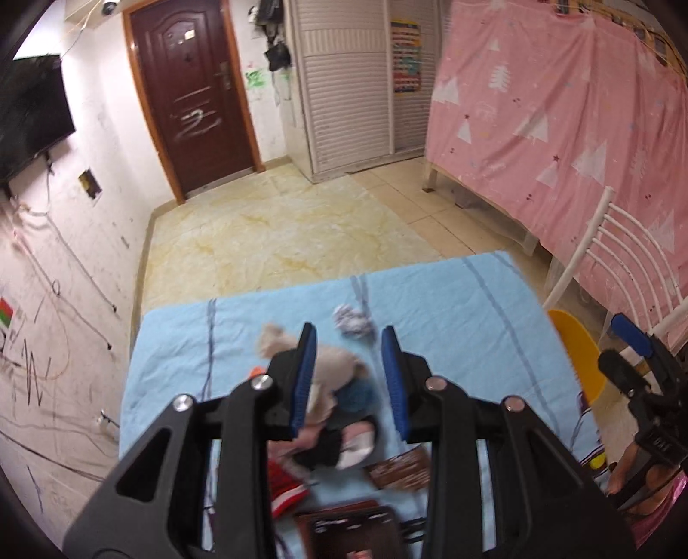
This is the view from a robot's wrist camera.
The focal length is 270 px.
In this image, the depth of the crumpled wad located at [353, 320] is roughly 29 centimeters.
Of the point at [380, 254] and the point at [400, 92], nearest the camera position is the point at [380, 254].
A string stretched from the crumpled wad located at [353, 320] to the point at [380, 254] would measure 119 centimeters.
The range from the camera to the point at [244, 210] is 187 centimeters.
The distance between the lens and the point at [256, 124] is 201 centimeters.
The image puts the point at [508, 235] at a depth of 139 centimeters.
